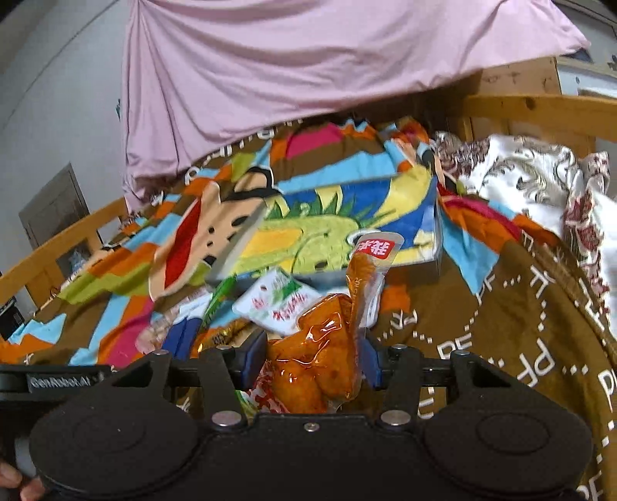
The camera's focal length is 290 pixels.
Where along the depth axis is the spot at x=101, y=267, counting from the camera? -> 0.49m
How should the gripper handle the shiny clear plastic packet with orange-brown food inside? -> Grip it gently so it doesn't burst.
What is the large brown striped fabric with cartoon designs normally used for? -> Covering a bed.
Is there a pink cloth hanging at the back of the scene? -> Yes, there is.
